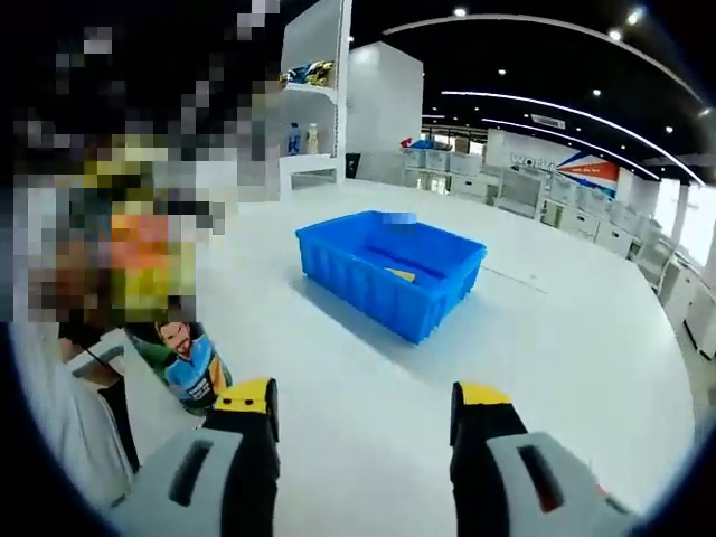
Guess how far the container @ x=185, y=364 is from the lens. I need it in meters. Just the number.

0.119

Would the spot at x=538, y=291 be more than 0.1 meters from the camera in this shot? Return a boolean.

true

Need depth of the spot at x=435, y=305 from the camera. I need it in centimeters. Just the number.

23.1

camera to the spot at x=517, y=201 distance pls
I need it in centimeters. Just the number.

190.3

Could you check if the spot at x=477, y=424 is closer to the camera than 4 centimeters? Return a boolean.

false

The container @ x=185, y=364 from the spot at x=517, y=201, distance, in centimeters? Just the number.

246.2

